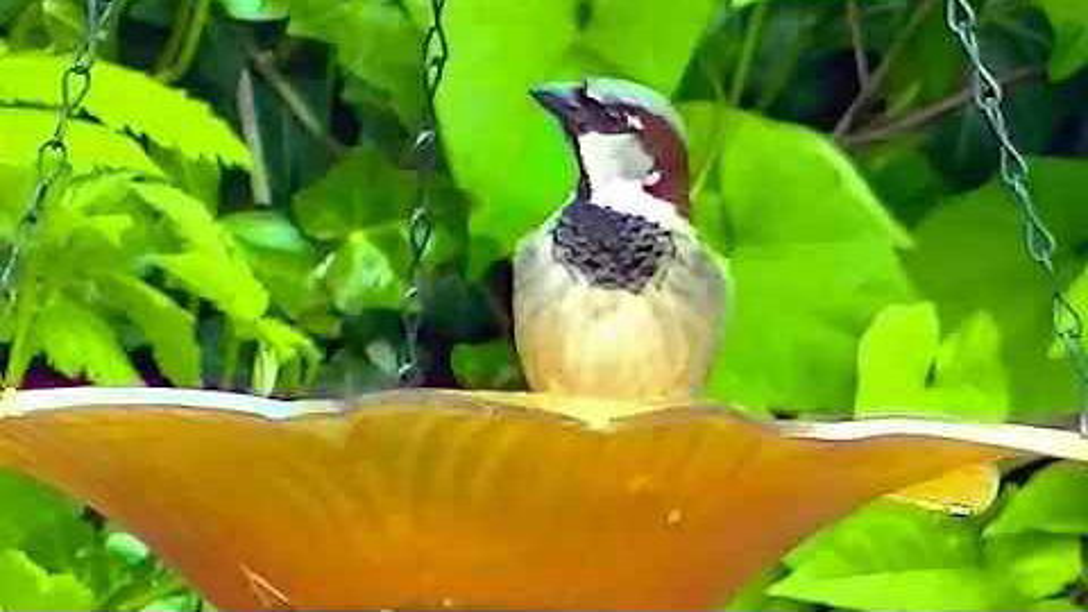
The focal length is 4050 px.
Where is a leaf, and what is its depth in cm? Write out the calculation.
Position in the image: (792, 259)
Opposite edges: (765, 119), (819, 409)
Size in the image = sqrt((819 - 765)^2 + (409 - 119)^2) = 295 px
Actual size: about 9.6 cm
Depth = focal length * actual size / size in the image = 4050 * 9.6 / 295 = 131.8 cm
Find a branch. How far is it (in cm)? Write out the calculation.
Position in the image: (935, 109)
Opposite edges: (844, 143), (1043, 69)
Size in the image = sqrt((1043 - 844)^2 + (143 - 69)^2) = 212 px
Actual size: about 7.4 cm
Depth = focal length * actual size / size in the image = 4050 * 7.4 / 212 = 141.4 cm
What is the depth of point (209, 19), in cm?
139.6
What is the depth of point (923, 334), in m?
1.278
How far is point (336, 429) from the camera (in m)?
0.825
